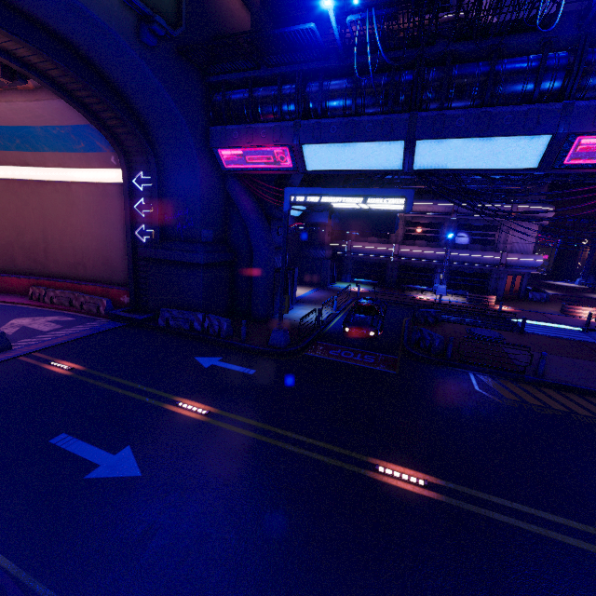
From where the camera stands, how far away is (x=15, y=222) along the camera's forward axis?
2006 centimetres

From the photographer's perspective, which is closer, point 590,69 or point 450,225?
point 590,69

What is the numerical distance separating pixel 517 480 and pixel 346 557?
16.3 ft

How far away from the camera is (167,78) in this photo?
12641 mm

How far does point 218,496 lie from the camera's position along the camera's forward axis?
6.36 metres

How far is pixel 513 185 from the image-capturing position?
25.2 meters

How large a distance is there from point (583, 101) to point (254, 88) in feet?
42.7

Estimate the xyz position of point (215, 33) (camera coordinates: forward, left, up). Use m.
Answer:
(14.94, 4.13, 13.23)

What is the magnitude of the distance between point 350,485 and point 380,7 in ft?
54.3

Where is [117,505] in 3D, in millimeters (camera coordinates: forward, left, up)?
(6027, 3645, -4191)

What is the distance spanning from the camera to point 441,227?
101 feet

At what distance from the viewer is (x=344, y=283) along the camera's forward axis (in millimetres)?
33656

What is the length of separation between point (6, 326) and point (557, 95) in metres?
25.9

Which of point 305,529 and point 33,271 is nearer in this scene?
point 305,529

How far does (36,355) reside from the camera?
12.2 meters

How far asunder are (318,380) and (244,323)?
4.74 m

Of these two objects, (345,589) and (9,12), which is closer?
(345,589)

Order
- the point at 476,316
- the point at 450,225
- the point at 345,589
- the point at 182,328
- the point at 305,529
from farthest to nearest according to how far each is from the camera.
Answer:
the point at 450,225 → the point at 476,316 → the point at 182,328 → the point at 305,529 → the point at 345,589

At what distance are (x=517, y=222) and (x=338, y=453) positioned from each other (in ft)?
100

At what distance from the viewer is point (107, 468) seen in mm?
6887

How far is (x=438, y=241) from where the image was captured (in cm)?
3116

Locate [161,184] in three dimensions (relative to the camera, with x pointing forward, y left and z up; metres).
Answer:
(16.23, 7.43, 6.16)

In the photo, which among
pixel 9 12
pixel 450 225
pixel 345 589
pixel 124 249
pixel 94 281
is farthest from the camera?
pixel 450 225
